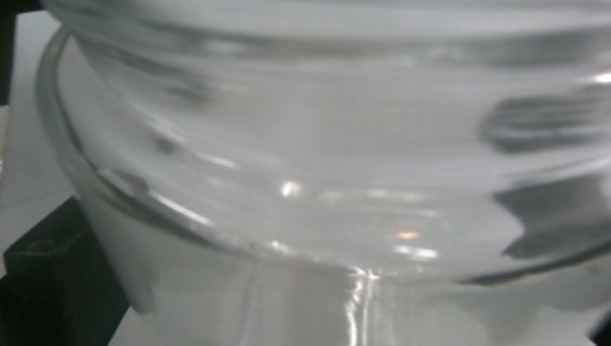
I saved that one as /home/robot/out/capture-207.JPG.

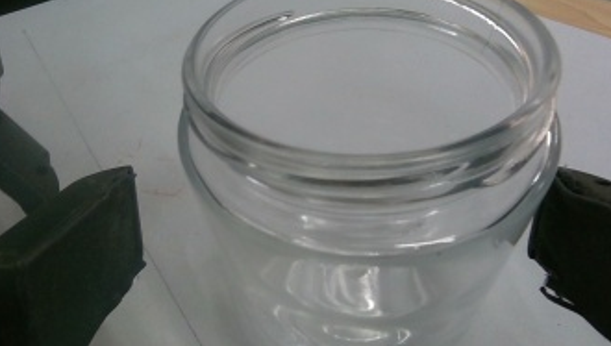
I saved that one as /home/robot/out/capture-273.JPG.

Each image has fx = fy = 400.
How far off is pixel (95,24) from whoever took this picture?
0.329 metres

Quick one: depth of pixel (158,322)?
0.154 metres

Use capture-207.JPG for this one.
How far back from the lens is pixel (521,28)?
0.302 metres

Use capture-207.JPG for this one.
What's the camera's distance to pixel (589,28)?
0.309 metres

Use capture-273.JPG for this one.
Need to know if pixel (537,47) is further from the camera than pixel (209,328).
yes

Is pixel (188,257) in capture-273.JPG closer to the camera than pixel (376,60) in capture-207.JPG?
yes

